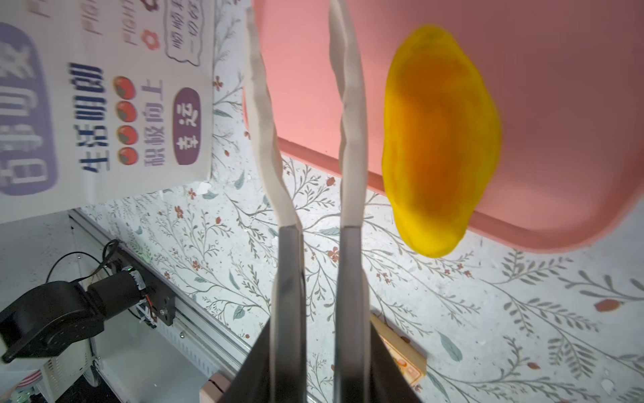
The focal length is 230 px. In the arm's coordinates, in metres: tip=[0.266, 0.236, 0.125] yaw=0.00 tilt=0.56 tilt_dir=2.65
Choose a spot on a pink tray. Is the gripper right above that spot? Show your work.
Pink tray: pixel (555, 53)
Where the gripper would land: (380, 232)
Offset right in the image: about 0.089 m
Offset up in the image: about 0.114 m
Image right, in the arm's axes = (cos(yaw), sin(yaw)) = (cos(0.00), sin(0.00)) = (1.000, 0.000)
Image up, in the arm's axes = (-sin(yaw), cos(yaw)) = (0.000, 1.000)
Move = offset right * image right + offset up * image up = 0.089 * (1.000, 0.000) + 0.114 * (0.000, 1.000) = (0.089, 0.114) m
Target = tip + move = (0.266, 0.236) + (0.089, 0.114) = (0.355, 0.350) m
Distance to move = sqrt(0.089^2 + 0.114^2) = 0.145 m
Lined up (within 0.02 m)? 0.145 >= 0.02, so no
